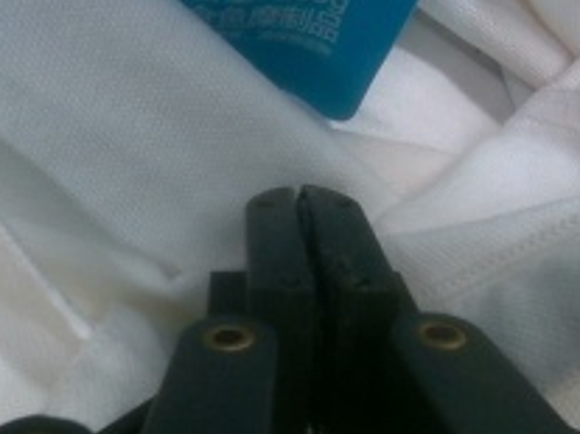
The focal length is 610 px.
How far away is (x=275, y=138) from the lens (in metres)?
0.144

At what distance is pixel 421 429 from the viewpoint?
0.069 meters

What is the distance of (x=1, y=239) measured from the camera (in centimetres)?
12.7

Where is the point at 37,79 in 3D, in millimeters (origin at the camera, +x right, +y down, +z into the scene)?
(-56, -31, 130)

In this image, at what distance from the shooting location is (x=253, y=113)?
0.139 meters

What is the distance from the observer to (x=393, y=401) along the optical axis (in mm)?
77

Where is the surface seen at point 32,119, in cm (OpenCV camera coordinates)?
(-5.8, -2.2, 13.2)

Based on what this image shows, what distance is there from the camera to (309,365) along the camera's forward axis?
8.2cm

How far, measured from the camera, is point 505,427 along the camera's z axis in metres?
0.063

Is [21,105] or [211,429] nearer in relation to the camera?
[211,429]

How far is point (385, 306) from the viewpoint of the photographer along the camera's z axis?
0.266 ft

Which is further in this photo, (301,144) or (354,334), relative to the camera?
(301,144)

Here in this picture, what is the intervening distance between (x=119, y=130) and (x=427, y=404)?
9.4 cm

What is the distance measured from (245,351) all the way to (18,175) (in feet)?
0.310

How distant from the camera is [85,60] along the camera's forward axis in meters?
0.137

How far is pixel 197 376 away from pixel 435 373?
0.087 feet

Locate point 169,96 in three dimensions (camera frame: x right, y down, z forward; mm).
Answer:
(-27, -27, 132)
